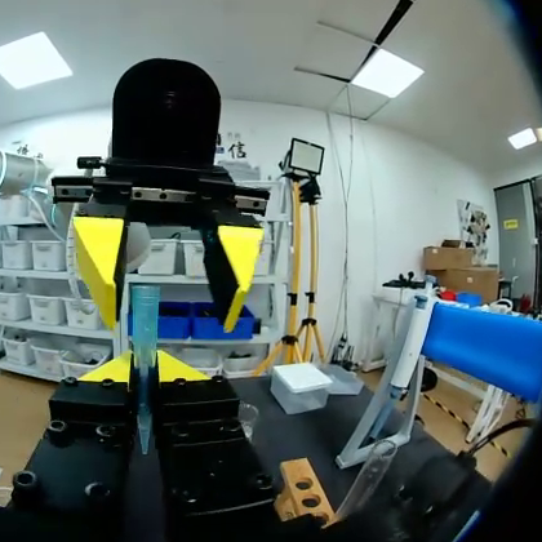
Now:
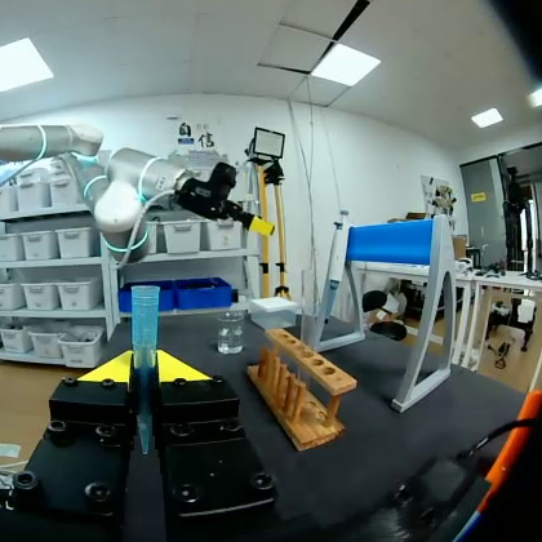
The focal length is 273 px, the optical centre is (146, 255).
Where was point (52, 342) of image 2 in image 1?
[54, 359]
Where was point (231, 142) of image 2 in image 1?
[265, 154]
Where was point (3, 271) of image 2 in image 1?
[12, 279]
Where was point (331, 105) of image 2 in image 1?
[370, 118]
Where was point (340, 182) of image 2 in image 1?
[377, 204]
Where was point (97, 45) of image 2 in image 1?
[119, 41]
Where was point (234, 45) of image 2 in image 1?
[268, 46]
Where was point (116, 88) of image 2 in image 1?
hidden
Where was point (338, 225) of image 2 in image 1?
[421, 301]
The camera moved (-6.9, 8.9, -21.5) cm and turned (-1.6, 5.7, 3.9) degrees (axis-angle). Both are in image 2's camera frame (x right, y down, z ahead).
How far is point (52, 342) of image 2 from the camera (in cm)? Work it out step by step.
Match in image 1: (54, 359)
Lens distortion: too large to triangulate
Depth by eye ~ 204.4 cm
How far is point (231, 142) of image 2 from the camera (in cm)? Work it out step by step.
Match in image 1: (265, 154)
Lens distortion: too large to triangulate
Depth by eye ~ 250.7 cm
